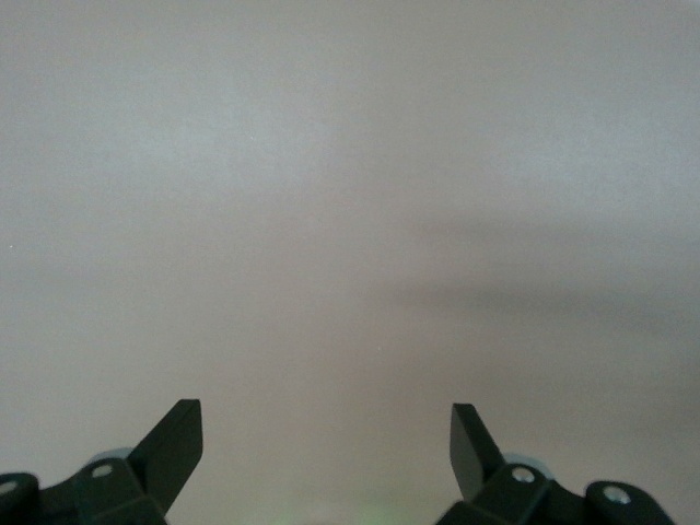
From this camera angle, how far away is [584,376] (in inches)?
25.03

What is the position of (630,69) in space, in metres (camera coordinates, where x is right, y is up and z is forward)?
(0.366, 0.262, 0.555)

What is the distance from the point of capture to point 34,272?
24.35 inches

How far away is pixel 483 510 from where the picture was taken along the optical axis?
9.0cm

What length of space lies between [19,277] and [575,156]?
0.82 m

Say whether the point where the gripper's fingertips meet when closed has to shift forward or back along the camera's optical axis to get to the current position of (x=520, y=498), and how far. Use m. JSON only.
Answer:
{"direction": "back", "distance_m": 0.068}

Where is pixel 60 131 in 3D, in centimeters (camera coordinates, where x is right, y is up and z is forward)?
(-40.5, 18.7, 58.1)

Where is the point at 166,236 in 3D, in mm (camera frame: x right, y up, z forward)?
(-268, 44, 606)

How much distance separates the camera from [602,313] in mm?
618

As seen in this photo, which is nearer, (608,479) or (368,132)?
(368,132)

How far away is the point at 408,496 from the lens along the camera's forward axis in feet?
2.23

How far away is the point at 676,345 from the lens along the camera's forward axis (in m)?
0.62

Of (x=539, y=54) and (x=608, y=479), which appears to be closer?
(x=539, y=54)

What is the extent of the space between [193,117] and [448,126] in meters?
0.35

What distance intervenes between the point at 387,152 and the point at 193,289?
342mm

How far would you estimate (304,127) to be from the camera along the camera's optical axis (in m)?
0.57

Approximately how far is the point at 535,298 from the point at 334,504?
1.500 ft

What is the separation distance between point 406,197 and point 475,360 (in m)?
0.26

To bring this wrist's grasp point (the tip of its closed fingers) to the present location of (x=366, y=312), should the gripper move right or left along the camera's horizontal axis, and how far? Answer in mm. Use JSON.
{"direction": "right", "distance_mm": 30}

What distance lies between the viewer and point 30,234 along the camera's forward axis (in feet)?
2.00

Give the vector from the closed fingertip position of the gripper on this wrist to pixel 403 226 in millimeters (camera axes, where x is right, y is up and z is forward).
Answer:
(80, 119, 434)

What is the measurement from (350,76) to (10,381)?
2.252 ft

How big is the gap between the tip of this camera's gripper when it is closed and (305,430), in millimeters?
536

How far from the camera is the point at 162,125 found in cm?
57.7

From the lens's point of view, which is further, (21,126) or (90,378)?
(90,378)
